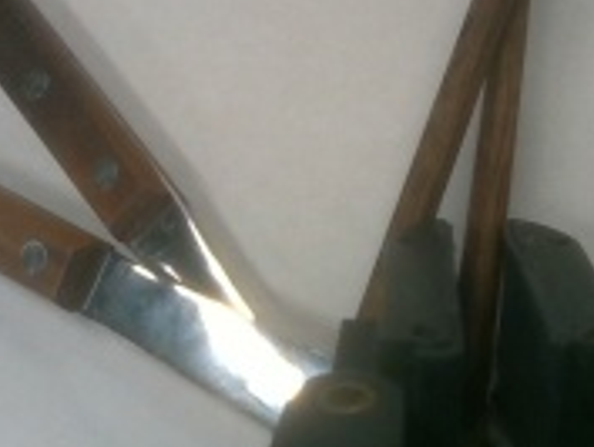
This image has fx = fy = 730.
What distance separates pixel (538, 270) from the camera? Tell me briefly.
I'd estimate 7.9 cm.
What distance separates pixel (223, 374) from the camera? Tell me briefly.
I'd estimate 12.6 cm.
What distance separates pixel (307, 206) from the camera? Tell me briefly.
I'd estimate 12.9 cm.
